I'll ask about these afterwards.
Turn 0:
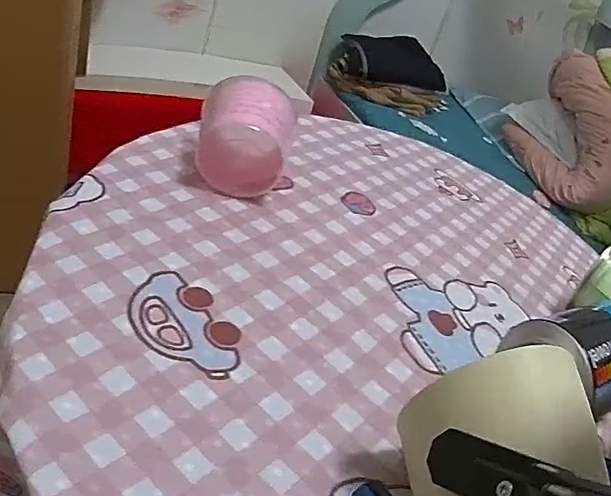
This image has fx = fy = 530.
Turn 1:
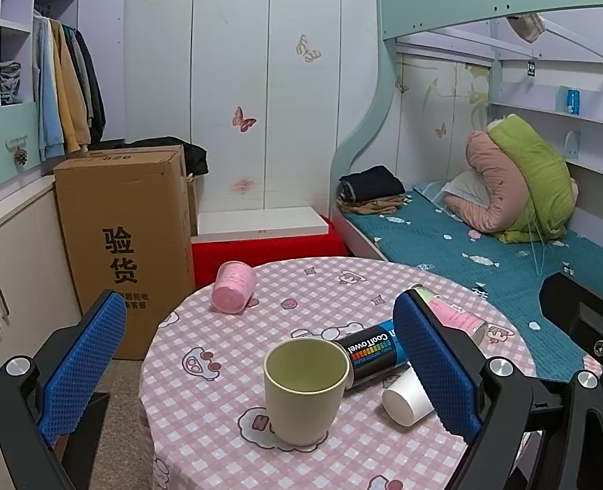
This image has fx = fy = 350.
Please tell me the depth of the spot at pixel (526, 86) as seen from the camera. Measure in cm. 172.4
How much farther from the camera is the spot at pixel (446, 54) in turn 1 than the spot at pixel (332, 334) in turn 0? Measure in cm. 156.4
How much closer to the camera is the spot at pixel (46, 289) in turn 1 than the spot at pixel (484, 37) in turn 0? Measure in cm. 93.6
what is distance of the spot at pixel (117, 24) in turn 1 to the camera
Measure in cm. 128.9
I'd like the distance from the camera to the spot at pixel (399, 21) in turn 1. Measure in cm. 149.2
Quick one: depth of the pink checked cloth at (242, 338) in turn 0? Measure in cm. 24.6
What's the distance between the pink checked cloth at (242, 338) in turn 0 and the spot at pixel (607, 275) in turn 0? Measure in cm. 27.7
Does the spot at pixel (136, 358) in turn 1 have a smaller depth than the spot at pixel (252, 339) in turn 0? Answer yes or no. no
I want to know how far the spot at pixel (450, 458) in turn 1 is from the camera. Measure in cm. 30.9
